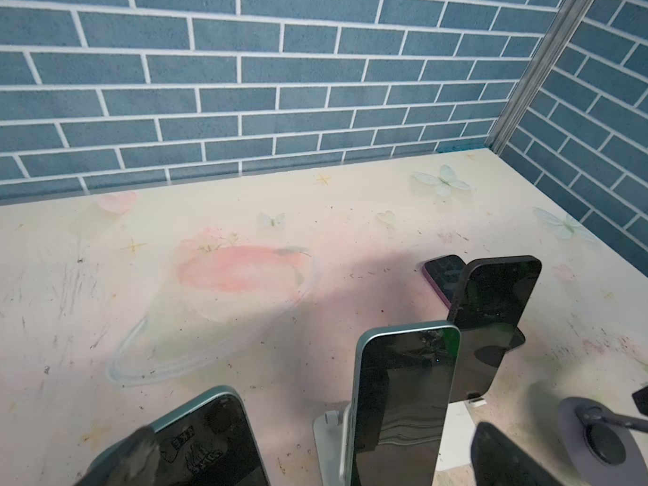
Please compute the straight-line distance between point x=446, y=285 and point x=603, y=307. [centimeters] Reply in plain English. The vector from point x=446, y=285 to point x=603, y=307 has a length of 26.5 centimetres.
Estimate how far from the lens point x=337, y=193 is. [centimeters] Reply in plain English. The range from the camera to point x=337, y=193 is 57.6 centimetres.
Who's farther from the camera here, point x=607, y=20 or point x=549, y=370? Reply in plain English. Comparing point x=549, y=370 and point x=607, y=20, the more distant object is point x=607, y=20.
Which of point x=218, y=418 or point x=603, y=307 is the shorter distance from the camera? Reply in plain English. In the depth comparison of point x=218, y=418 and point x=603, y=307, the closer one is point x=218, y=418.
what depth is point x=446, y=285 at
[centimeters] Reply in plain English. In this image, the depth of point x=446, y=285 is roughly 45.8 centimetres.
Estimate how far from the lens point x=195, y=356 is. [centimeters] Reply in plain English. The depth of point x=195, y=356 is 33.9 centimetres.
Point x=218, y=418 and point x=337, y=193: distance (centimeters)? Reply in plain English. Point x=218, y=418 and point x=337, y=193 sit about 45.9 centimetres from each other.
